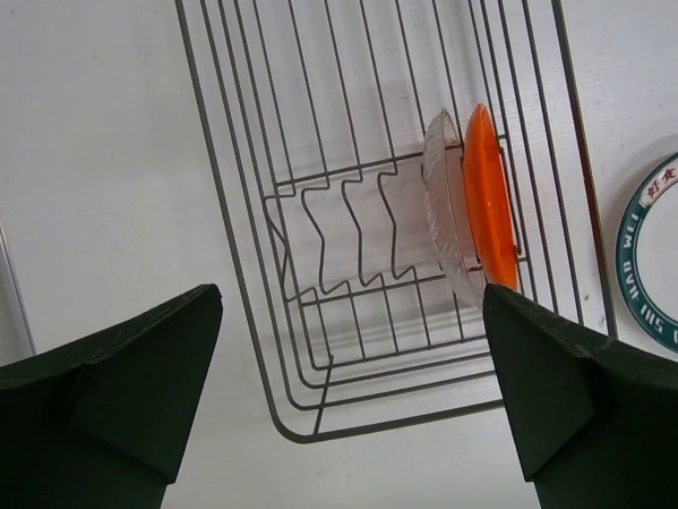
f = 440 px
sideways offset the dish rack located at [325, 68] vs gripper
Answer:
1.2 in to the left
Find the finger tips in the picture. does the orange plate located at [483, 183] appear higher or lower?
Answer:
higher
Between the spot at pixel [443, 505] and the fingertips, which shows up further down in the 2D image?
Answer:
the spot at pixel [443, 505]
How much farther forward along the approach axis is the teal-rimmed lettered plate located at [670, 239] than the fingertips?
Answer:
7.0 in
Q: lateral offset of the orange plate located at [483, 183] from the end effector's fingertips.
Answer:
3.2 in to the right
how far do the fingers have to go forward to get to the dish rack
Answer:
11.7 in
